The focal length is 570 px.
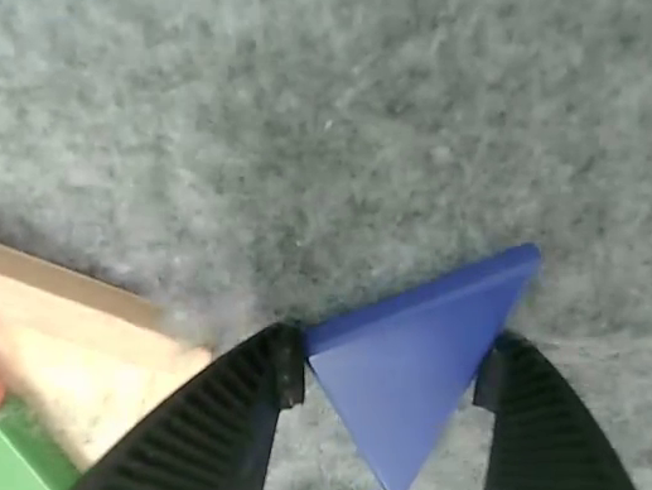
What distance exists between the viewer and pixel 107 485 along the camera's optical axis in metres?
0.081

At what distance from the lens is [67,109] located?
0.108 metres

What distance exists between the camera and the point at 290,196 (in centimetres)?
11.3

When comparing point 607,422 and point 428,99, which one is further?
point 607,422

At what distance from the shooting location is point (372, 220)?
0.114 m

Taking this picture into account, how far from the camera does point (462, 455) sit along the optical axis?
0.137 metres

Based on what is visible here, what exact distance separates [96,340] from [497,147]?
0.287 ft

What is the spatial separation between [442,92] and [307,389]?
71mm

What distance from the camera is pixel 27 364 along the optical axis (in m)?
0.126

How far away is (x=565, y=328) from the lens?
12.2 cm

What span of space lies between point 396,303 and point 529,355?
0.028 metres

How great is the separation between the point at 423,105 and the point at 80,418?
102mm

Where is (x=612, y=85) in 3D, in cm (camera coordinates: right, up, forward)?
(5.0, 2.8, 10.1)

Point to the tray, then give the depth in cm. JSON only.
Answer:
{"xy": [37, 273], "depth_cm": 11.5}

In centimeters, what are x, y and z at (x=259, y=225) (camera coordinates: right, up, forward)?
(-1.3, 0.4, 11.6)

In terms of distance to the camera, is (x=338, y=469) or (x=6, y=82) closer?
(x=6, y=82)

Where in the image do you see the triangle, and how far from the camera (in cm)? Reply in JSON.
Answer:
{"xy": [421, 347], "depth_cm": 11.9}

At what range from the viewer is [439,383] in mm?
123
